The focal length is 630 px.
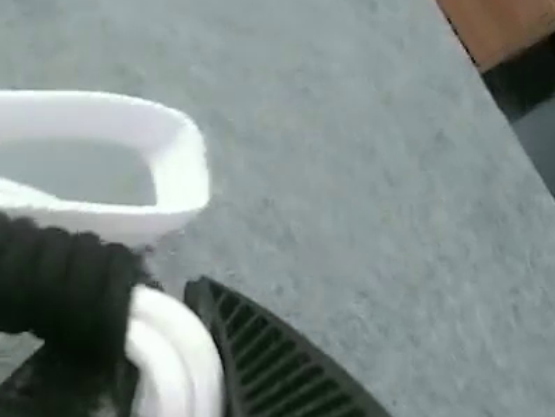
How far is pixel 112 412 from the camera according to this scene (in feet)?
0.301

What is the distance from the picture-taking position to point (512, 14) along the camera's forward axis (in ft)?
3.850

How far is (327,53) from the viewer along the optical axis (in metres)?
0.443

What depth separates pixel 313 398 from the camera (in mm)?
99

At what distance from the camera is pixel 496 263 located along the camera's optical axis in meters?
0.461

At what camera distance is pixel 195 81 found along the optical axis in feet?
1.276

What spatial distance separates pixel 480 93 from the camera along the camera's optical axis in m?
0.501

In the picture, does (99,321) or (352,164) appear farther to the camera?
(352,164)

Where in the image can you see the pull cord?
(165, 402)

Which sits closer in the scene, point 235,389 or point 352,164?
point 235,389

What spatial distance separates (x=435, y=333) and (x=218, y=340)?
1.088ft

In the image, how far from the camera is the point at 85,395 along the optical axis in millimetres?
94

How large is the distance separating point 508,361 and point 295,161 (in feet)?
0.648

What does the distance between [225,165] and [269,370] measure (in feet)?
0.931

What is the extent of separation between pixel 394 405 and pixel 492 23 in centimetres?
98.6

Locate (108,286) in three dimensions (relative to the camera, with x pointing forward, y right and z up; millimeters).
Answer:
(98, -26, -12)

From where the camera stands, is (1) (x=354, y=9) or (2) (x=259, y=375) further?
(1) (x=354, y=9)

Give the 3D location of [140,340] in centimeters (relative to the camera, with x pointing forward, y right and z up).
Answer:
(10.5, -2.3, -2.2)
